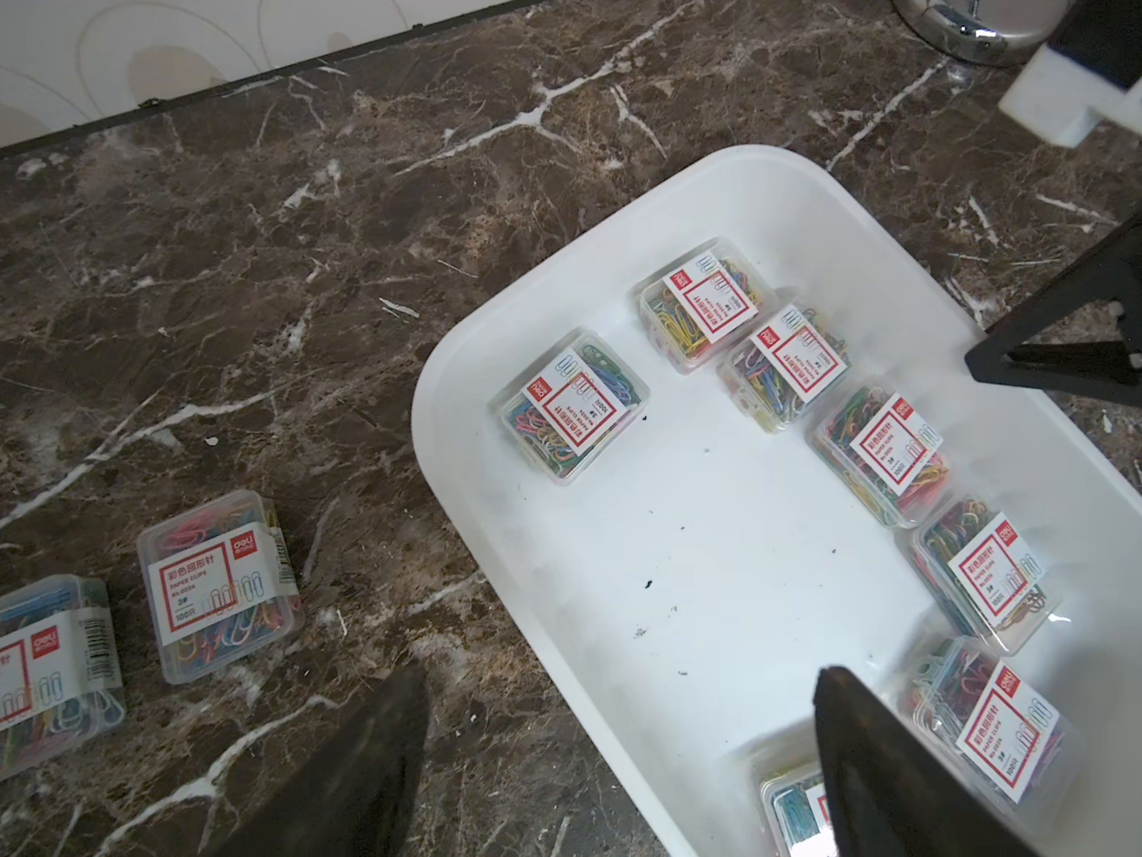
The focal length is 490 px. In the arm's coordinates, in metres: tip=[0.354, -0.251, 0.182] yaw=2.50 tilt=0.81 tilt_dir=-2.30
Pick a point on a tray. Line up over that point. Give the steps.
Tray: pixel (685, 661)
Spot straight below the gripper: (590, 640)
Gap right in the picture ≈ 0.049 m
Gap up in the picture ≈ -0.009 m
Picture right, in the arm's axes = (cos(yaw), sin(yaw)) = (cos(2.50), sin(2.50)) = (-0.801, 0.598)
Picture up, in the arm's axes = (-sin(yaw), cos(yaw)) = (-0.598, -0.801)
Move = gap right × picture right + gap up × picture up = 0.049 × (-0.801, 0.598) + (-0.009) × (-0.598, -0.801) = (-0.034, 0.037) m
Target = tip + move = (0.354, -0.251) + (-0.034, 0.037) = (0.320, -0.214) m
Length of the move = √((-0.034)² + 0.037²) = 0.050 m
Lined up before moving (within 0.02 m)? 0.050 ≥ 0.02, so no
